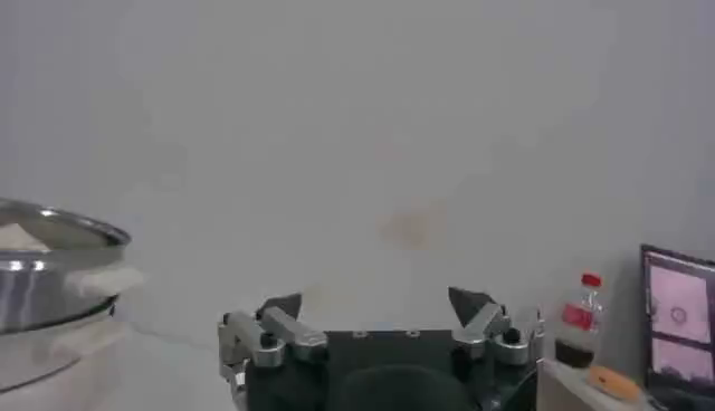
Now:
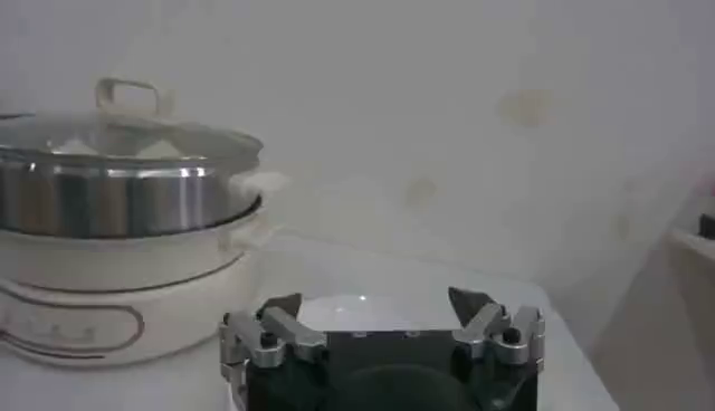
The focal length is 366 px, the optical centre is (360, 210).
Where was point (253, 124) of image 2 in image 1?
[144, 215]
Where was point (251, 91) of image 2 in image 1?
[149, 182]
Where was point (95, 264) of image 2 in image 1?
out of view
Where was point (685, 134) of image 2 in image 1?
[538, 265]
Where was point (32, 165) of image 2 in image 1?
out of view
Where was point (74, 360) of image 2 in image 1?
out of view
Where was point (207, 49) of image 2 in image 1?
[109, 137]
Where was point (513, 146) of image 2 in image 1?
[397, 263]
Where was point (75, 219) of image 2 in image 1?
out of view
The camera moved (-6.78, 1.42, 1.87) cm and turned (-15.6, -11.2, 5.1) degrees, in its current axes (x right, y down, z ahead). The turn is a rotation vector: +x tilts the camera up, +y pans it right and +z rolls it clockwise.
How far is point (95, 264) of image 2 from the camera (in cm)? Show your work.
Same point in image 1: out of view, so can't triangulate
Depth by eye ≈ 33.3 cm
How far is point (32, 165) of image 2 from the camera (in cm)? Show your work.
Same point in image 1: out of view, so can't triangulate
Depth by eye ≈ 29.9 cm
